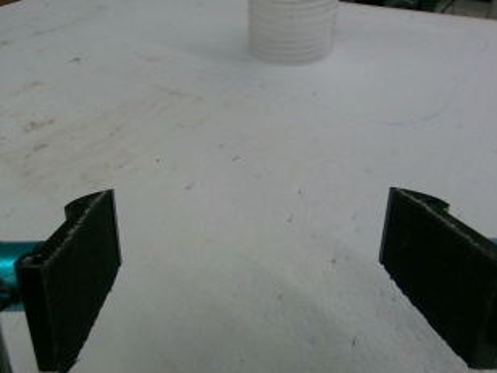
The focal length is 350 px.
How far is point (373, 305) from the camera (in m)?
0.124
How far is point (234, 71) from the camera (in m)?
0.277
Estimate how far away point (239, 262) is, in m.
0.144
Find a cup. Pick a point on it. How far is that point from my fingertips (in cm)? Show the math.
Where the fingertips would meet: pixel (240, 213), depth ≈ 11.2 cm
Cup: pixel (289, 23), depth ≈ 25.7 cm
Ahead = object depth − fingertip depth = 25.7 − 11.2 = 14.5 cm
Right of the fingertips ≈ 4.8 cm
Down from the fingertips ≈ -13.1 cm
Distance = √(ahead² + right² + down²) = √(14.5² + 4.8² + (-13.1)²) = 20.1 cm
